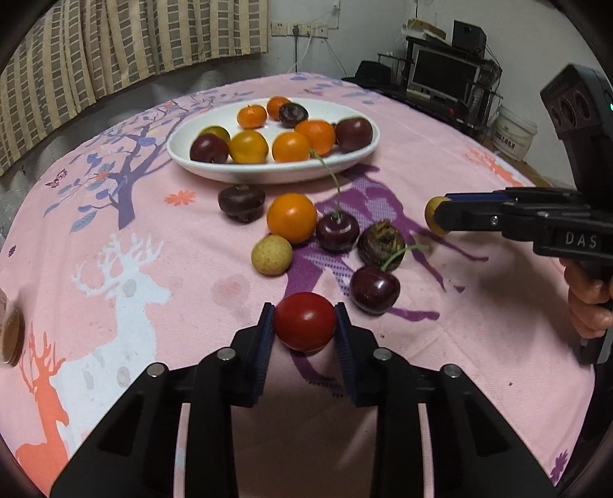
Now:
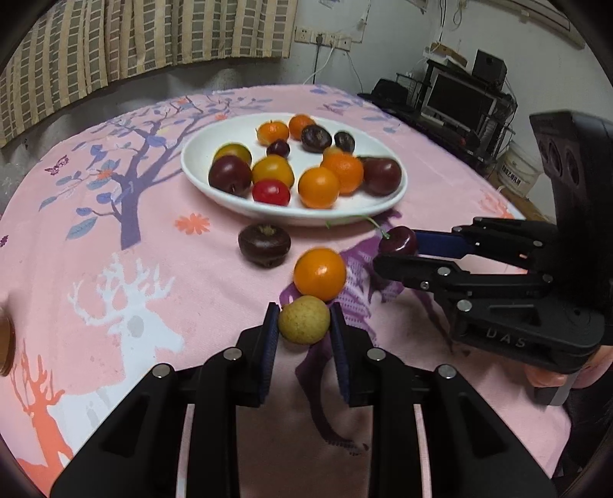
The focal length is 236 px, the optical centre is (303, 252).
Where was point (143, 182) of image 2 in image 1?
[136, 175]
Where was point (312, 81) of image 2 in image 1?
[294, 71]
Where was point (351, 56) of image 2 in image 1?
[329, 43]
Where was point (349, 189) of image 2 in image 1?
[323, 150]
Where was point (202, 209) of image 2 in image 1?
[189, 186]
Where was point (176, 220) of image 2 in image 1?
[165, 197]
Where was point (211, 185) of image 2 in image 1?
[192, 159]
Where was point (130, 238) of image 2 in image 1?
[126, 219]
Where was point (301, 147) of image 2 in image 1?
[280, 126]
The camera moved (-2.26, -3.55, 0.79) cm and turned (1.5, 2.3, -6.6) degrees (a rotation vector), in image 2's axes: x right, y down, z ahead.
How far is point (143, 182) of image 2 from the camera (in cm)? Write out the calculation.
Same point in image 1: (136, 175)
Lens distortion: too large to triangulate
Estimated depth ~ 22.0 cm
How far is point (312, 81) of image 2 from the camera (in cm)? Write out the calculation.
Same point in image 1: (294, 71)
Lens distortion: too large to triangulate
Estimated depth ~ 98.1 cm
